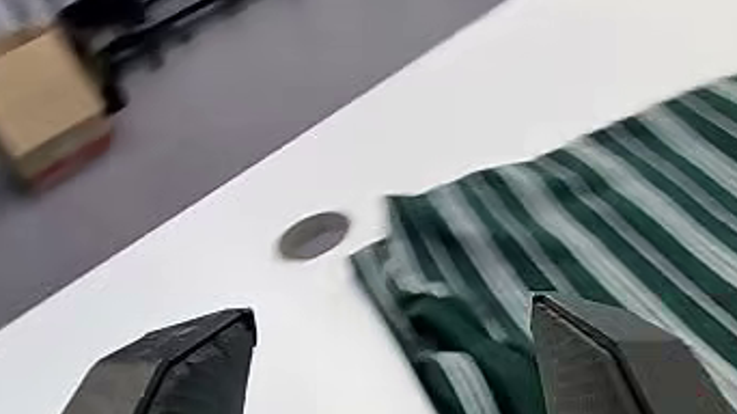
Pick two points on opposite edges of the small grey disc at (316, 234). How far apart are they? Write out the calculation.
True span ~ 5.1 cm
Endpoints: (279, 253), (350, 218)
Span in the image = sqrt((350 - 279)**2 + (253 - 218)**2) = 79 px
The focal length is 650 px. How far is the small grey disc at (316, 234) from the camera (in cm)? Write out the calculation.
Distance = focal length * true span / span in the image = 650 * 5.1 / 79 = 42.0 cm
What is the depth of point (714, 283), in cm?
28.0
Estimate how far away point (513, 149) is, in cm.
41.2
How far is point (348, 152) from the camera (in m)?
0.491
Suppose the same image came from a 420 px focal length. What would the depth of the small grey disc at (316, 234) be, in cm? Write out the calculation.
Distance = focal length * true span / span in the image = 420 * 5.1 / 79 = 27.1 cm
